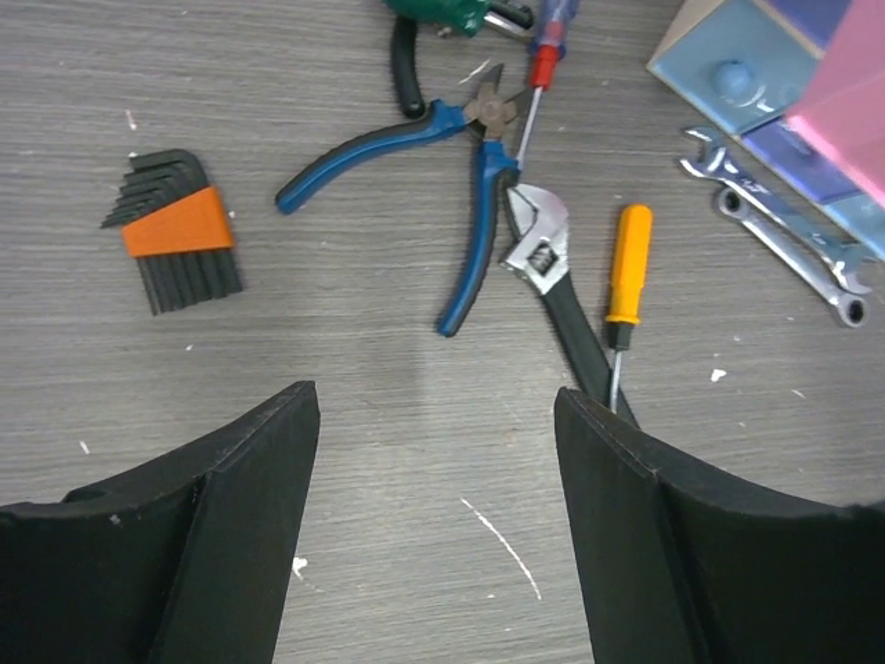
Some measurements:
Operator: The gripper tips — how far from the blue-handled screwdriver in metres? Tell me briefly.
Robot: The fingertips are 0.248m from the blue-handled screwdriver.
